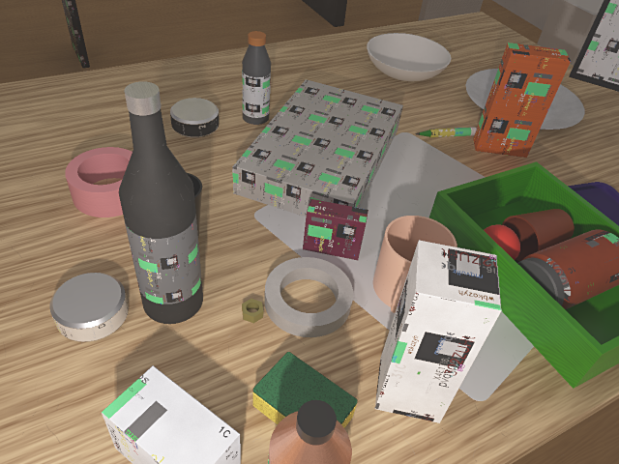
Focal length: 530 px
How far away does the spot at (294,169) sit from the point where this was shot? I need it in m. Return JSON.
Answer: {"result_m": 0.811}
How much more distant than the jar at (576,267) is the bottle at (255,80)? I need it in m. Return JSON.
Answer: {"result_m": 0.256}
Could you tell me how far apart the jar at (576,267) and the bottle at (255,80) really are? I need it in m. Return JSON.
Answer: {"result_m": 0.590}
